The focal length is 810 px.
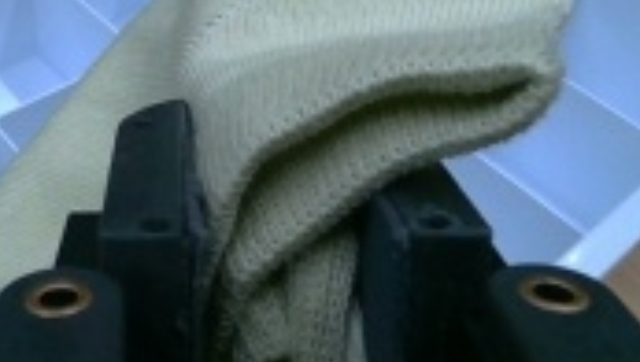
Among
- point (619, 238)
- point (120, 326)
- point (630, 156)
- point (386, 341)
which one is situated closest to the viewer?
point (120, 326)

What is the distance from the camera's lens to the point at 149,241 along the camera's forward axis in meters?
0.072

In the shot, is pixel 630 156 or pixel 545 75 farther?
pixel 630 156

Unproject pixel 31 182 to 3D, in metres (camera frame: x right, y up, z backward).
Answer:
(-0.048, 0.000, -0.129)

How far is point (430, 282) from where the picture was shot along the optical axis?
0.079 metres

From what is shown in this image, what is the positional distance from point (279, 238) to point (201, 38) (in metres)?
0.026

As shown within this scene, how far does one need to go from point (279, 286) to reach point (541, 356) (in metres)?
0.034

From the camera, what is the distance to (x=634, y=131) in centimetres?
29.1

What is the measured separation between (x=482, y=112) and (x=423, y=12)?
1.3 cm

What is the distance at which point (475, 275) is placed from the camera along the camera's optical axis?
80 millimetres

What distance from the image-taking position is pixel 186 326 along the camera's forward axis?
7.5 centimetres

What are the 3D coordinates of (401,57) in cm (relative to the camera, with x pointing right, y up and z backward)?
(0.8, 1.3, -8.6)

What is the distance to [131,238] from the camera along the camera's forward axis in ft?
0.236

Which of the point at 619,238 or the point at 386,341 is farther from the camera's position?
the point at 619,238

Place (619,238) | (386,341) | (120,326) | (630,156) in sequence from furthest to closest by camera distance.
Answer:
(630,156)
(619,238)
(386,341)
(120,326)

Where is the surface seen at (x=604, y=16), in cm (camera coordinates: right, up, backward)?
(11.3, 6.7, -33.9)

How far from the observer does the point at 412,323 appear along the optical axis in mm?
80

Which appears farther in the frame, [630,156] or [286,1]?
[630,156]

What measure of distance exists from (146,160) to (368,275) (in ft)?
0.088

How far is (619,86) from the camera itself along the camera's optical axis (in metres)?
0.345

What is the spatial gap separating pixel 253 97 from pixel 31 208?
0.182 feet

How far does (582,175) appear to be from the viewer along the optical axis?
31.1 cm
